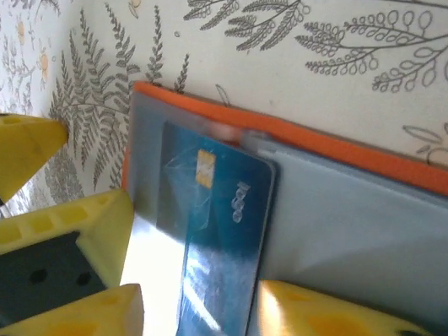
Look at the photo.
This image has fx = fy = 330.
lateral move to align with the blue card near [216, 188] - 0.005 m right
end effector to the blue card near [216, 188] axial - 0.028 m
